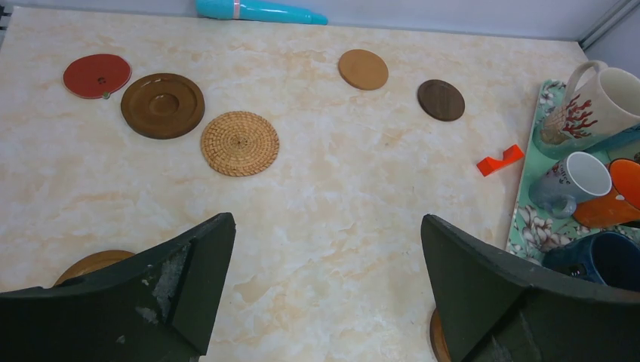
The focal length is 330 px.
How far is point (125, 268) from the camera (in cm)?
8.3
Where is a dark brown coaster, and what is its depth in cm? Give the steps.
Position in the image: (441, 99)
Opposite edges: (420, 86), (462, 114)
Size in the image = sqrt((462 - 420)^2 + (114 - 86)^2) = 50 px
Real size: about 8.9 cm
Depth = focal length * real size / size in the image = 330 * 8.9 / 50 = 58.7 cm
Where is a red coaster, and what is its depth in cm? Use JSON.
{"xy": [96, 75], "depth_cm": 46.7}
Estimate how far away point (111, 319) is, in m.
0.065
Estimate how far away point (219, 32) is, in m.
0.551
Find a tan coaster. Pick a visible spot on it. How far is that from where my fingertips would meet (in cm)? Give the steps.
Where the fingertips would meet: pixel (325, 223), depth: about 14.9 cm
Tan coaster: pixel (238, 141), depth: about 46.3 cm
Ahead = object depth - fingertip depth = 46.3 - 14.9 = 31.4 cm
Right of the fingertips: about -12.3 cm
Down from the fingertips: about -7.6 cm
Distance = sqrt(ahead^2 + right^2 + down^2) = sqrt(31.4^2 + (-12.3)^2 + (-7.6)^2) = 34.6 cm
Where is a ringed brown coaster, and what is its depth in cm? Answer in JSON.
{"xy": [85, 264], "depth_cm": 35.5}
